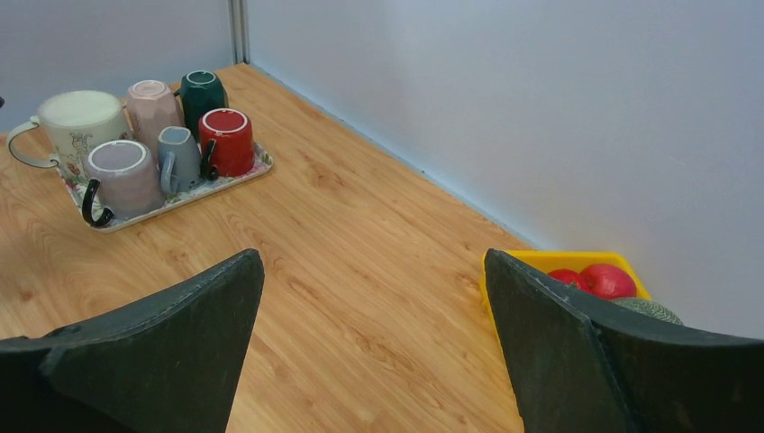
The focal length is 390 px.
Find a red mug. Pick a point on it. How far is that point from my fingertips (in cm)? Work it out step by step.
Where the fingertips would meet: pixel (362, 261), depth ≈ 14.9 cm
Red mug: pixel (223, 124), depth ≈ 62.9 cm
Ahead = object depth − fingertip depth = 62.9 − 14.9 = 48.0 cm
Right of the fingertips ≈ -24.6 cm
Down from the fingertips ≈ -16.5 cm
Straight-line distance = √(ahead² + right² + down²) = √(48.0² + (-24.6)² + (-16.5)²) = 56.4 cm
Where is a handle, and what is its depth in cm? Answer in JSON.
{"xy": [94, 184], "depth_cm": 51.1}
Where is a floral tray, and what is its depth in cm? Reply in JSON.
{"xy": [208, 188], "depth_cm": 63.7}
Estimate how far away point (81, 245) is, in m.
0.531
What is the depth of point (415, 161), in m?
0.790
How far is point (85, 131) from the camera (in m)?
0.535
